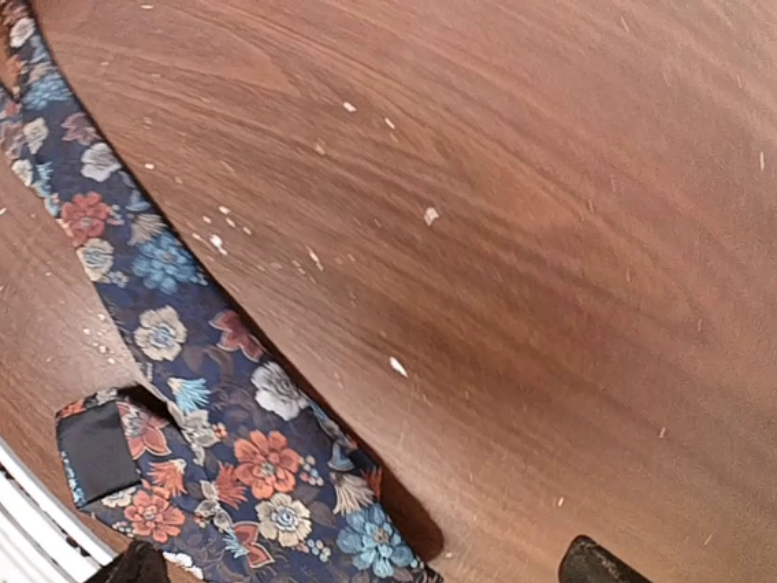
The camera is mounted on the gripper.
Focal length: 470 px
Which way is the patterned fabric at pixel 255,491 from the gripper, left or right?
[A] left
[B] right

[A] left

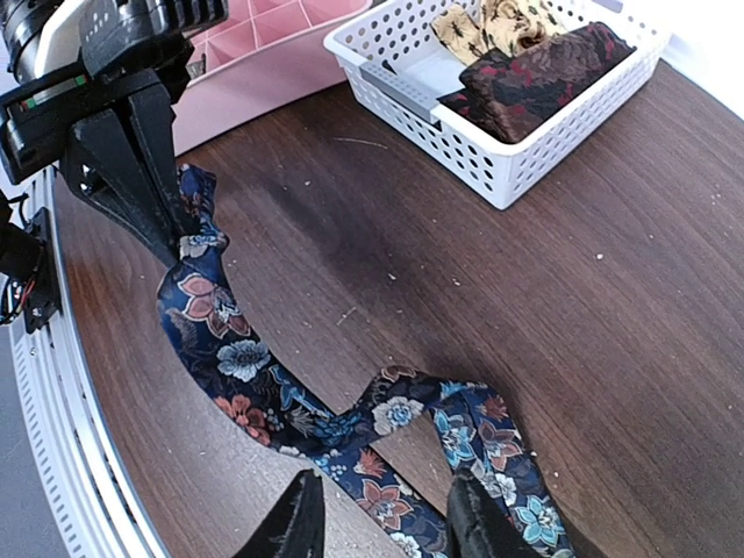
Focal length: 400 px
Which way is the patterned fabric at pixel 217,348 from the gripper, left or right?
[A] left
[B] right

[A] left

